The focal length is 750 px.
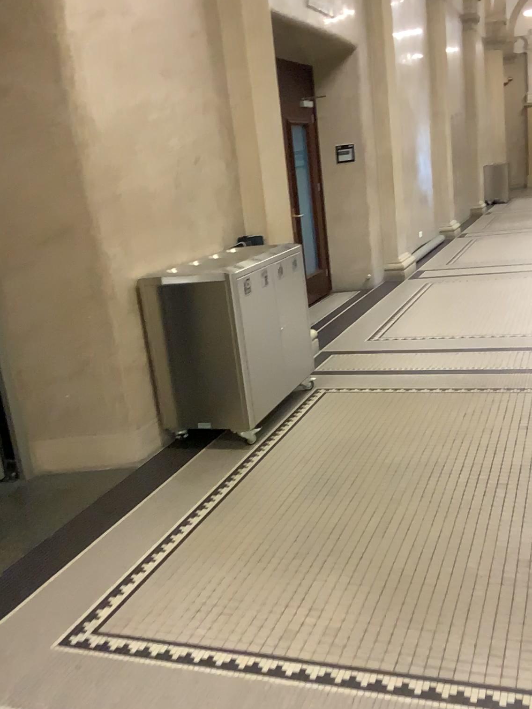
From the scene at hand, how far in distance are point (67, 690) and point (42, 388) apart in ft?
6.85

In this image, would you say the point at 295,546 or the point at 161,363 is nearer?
the point at 295,546

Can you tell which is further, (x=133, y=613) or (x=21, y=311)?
(x=21, y=311)

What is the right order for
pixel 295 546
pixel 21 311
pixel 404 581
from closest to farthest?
pixel 404 581 < pixel 295 546 < pixel 21 311

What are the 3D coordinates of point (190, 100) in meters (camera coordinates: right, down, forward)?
(-0.49, -1.64, 4.86)

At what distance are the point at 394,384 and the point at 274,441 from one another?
106 cm

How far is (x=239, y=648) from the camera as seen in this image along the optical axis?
7.98ft

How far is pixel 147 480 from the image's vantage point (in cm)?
393

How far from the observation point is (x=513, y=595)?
99.3 inches

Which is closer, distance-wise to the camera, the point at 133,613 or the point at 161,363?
the point at 133,613

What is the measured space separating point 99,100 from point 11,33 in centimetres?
51

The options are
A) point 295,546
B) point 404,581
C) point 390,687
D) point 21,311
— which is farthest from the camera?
point 21,311

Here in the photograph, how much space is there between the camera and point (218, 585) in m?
2.83

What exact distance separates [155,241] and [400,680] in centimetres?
298

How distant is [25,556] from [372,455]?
69.3 inches

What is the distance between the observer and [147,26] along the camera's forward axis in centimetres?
435

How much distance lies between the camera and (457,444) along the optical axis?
387 cm

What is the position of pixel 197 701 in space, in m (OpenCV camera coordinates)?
(-0.20, 1.03, 2.20)

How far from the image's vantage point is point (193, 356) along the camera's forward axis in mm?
4161

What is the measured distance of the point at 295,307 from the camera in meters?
4.80

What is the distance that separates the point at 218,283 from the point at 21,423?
135 cm

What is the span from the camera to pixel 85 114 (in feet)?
12.5

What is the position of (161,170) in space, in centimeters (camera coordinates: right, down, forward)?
(-62, -110, 450)
